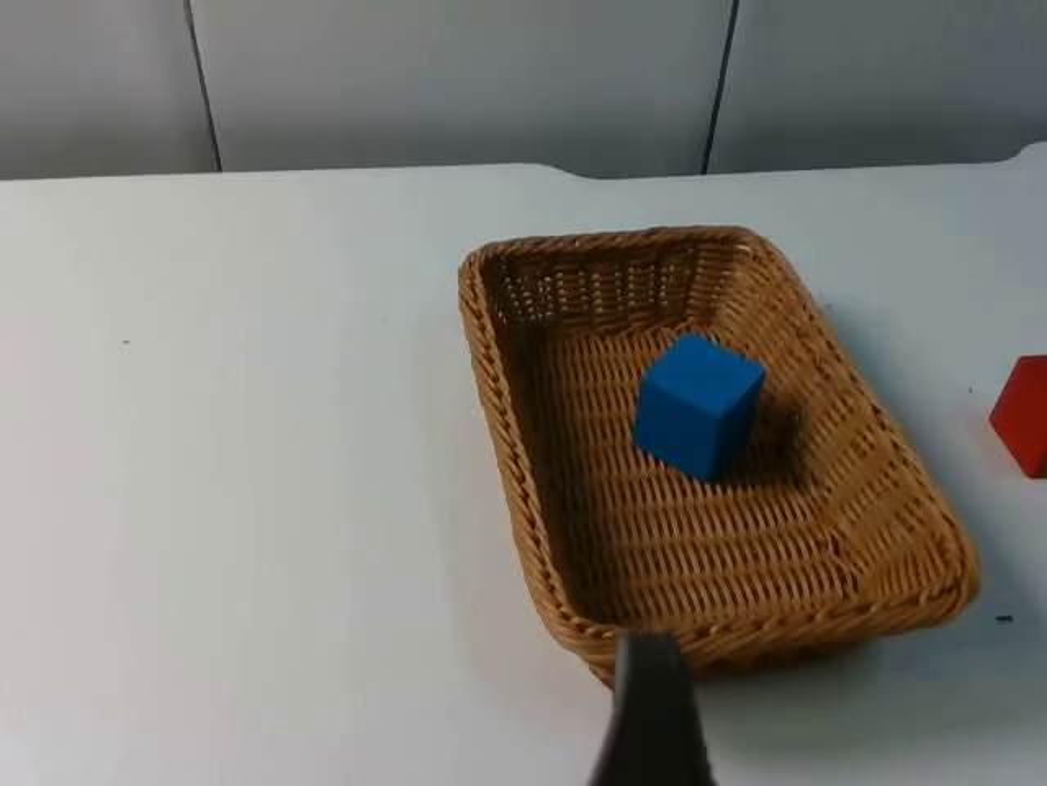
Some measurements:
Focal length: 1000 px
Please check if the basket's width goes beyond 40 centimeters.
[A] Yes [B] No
B
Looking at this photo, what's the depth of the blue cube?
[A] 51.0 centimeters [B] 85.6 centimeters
A
